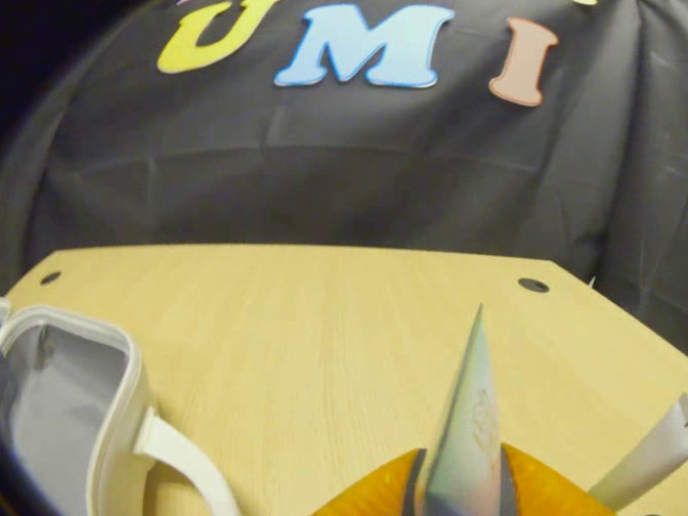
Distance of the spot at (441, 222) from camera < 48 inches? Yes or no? Yes
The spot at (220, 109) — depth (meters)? It's 0.753 meters away.
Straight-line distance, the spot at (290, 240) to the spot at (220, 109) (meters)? Just about 0.465 meters.
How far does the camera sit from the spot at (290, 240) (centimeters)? 86.2 centimeters, roughly.
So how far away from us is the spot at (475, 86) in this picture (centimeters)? 69.7 centimeters or so.
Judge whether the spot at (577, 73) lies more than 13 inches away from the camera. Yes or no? Yes
